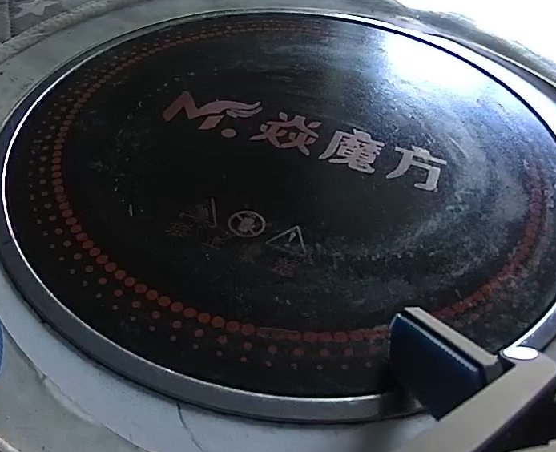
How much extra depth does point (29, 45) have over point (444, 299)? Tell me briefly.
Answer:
Seen from the camera, point (29, 45) lies further off than point (444, 299) by about 10.6 cm.
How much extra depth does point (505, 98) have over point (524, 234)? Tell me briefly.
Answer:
Seen from the camera, point (505, 98) lies further off than point (524, 234) by about 6.3 cm.
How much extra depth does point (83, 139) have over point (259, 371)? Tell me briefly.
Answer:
Seen from the camera, point (83, 139) lies further off than point (259, 371) by about 6.3 cm.
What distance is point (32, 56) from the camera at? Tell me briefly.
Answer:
Seen from the camera, point (32, 56) lies at a depth of 27.0 cm.
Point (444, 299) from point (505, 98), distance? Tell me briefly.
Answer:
The estimated distance from point (505, 98) to point (444, 299) is 13.0 cm.
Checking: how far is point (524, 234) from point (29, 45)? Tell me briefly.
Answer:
The segment joining point (524, 234) and point (29, 45) has a length of 24.7 cm.
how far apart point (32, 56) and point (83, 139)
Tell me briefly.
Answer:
Straight-line distance, point (32, 56) to point (83, 139): 9.0 cm.
